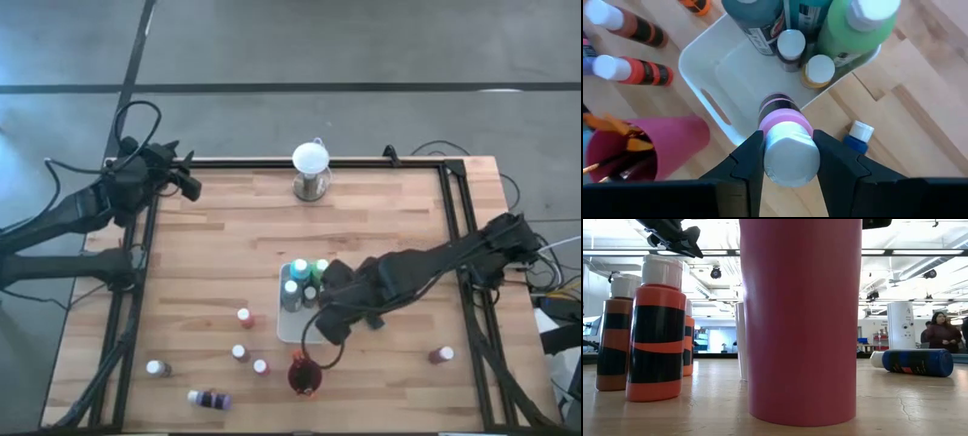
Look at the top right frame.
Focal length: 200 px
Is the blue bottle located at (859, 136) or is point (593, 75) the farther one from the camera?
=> Point (593, 75) is further.
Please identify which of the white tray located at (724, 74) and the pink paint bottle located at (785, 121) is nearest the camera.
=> The pink paint bottle, I think.
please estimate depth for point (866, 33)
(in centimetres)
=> Looks like 13.9 cm.
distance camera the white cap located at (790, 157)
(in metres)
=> Roughly 0.087 m from the viewpoint.
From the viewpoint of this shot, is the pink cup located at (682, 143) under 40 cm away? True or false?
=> true
